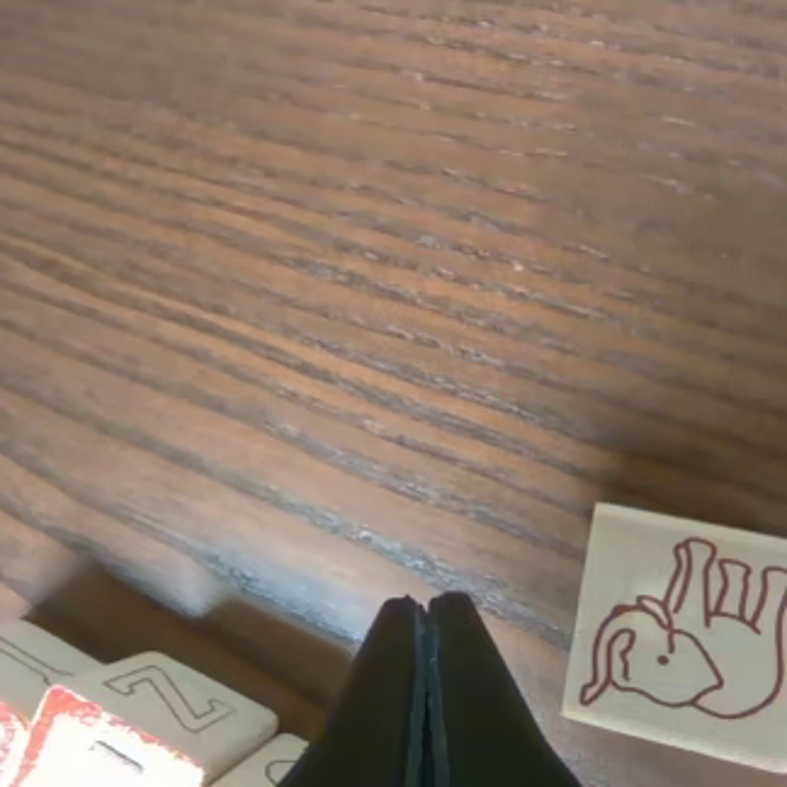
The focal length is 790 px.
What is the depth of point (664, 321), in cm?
14.1
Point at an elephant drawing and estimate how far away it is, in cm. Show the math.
Location: (691, 647)
Edge pixels: (609, 617), (783, 636)
Span in the image = √((783 − 609)² + (636 − 617)²) = 175 px
True span ≈ 2.2 cm
Depth = focal length × true span / span in the image = 790 × 2.2 / 175 = 9.9 cm
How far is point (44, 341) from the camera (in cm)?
16.9
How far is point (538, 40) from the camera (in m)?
0.156
